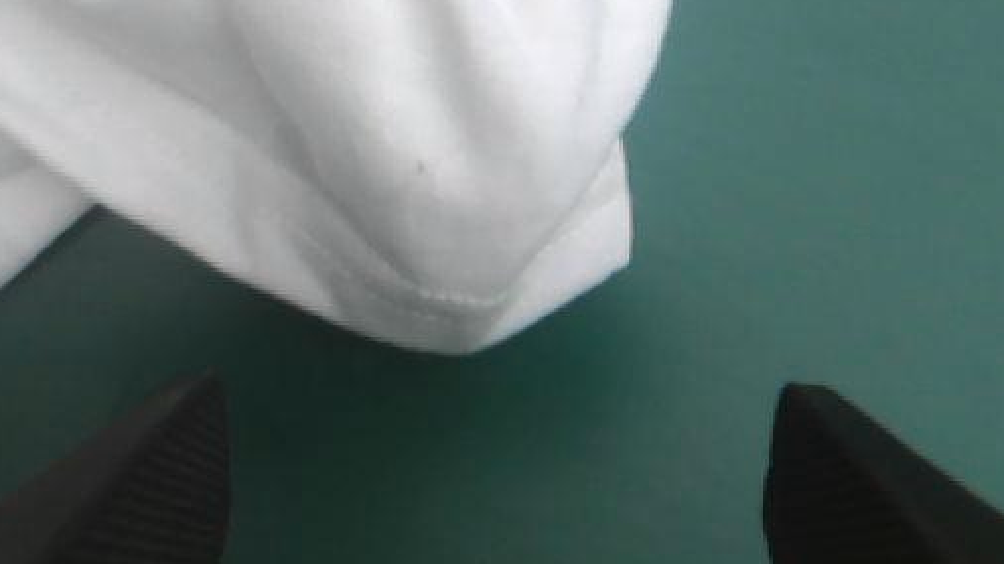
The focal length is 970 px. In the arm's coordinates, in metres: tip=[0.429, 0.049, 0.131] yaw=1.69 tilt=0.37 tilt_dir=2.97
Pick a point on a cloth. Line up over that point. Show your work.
Cloth: at (150, 46)
Spot straight below the gripper: (464, 372)
Offset right in the image ≈ -0.052 m
Offset up in the image ≈ 0.054 m
Image right, in the arm's axes = (cos(yaw), sin(yaw)) = (cos(1.69), sin(1.69)) = (-0.119, 0.993)
Image up, in the arm's axes = (-sin(yaw), cos(yaw)) = (-0.993, -0.119)
Move = offset right · image right + offset up · image up = -0.052 · (-0.119, 0.993) + 0.054 · (-0.993, -0.119) = (-0.047, -0.058) m
New position = tip + move = (0.429, 0.049) + (-0.047, -0.058) = (0.382, -0.009) m
Length of the move = √((-0.047)² + (-0.058)²) = 0.075 m
Lined up to begin with (within 0.02 m)? 0.075 ≥ 0.02, so no
